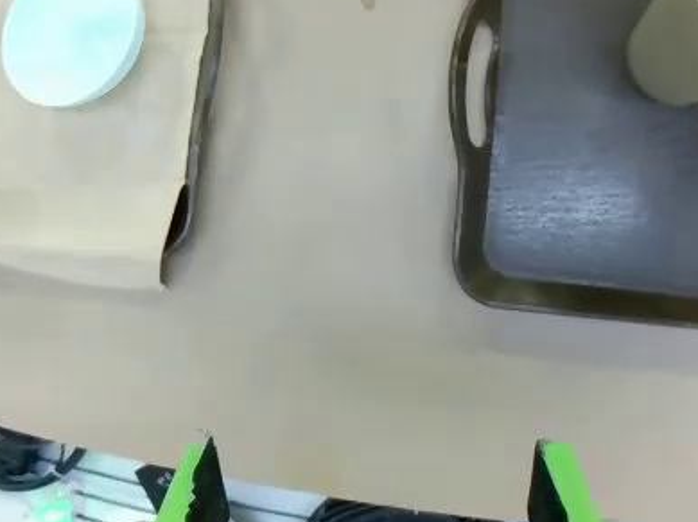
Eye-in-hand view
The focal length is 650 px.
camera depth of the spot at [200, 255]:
45.9cm
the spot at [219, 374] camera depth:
46.2cm
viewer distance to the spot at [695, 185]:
40.0cm
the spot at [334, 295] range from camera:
44.6cm
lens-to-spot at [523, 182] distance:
41.8cm
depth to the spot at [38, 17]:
41.1cm
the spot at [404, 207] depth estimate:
43.5cm
